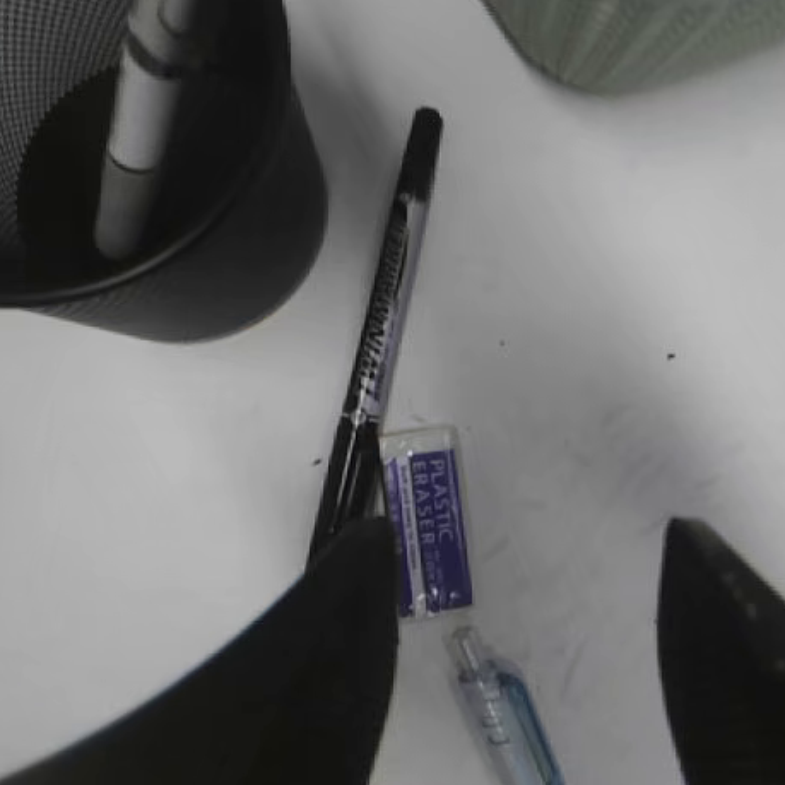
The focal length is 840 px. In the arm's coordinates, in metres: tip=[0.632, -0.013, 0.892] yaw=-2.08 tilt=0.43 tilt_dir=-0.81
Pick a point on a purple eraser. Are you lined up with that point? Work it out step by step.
Purple eraser: at (428, 519)
Spot straight below the gripper: (468, 498)
Offset right in the image: about -0.011 m
Offset up in the image: about -0.005 m
Image right, in the arm's axes = (cos(yaw), sin(yaw)) = (cos(-2.08), sin(-2.08)) = (-0.487, -0.873)
Image up, in the arm's axes = (-sin(yaw), cos(yaw)) = (0.873, -0.487)
Move = offset right * image right + offset up * image up = -0.011 * (-0.487, -0.873) + (-0.005) * (0.873, -0.487) = (0.001, 0.012) m
Target = tip + move = (0.632, -0.013) + (0.001, 0.012) = (0.633, -0.001) m
Distance to move = sqrt(0.001^2 + 0.012^2) = 0.012 m
Lined up (within 0.02 m)? 0.012 < 0.02, so yes
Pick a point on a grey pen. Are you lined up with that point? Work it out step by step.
Grey pen: at (135, 129)
Spot straight below the gripper: (468, 498)
Offset right in the image: about -0.070 m
Offset up in the image: about 0.080 m
Image right, in the arm's axes = (cos(yaw), sin(yaw)) = (cos(-2.08), sin(-2.08)) = (-0.487, -0.873)
Image up, in the arm's axes = (-sin(yaw), cos(yaw)) = (0.873, -0.487)
Move = offset right * image right + offset up * image up = -0.070 * (-0.487, -0.873) + 0.080 * (0.873, -0.487) = (0.104, 0.022) m
Target = tip + move = (0.632, -0.013) + (0.104, 0.022) = (0.736, 0.009) m
Distance to move = sqrt(0.104^2 + 0.022^2) = 0.106 m
Lined up (within 0.02 m)? 0.106 >= 0.02, so no
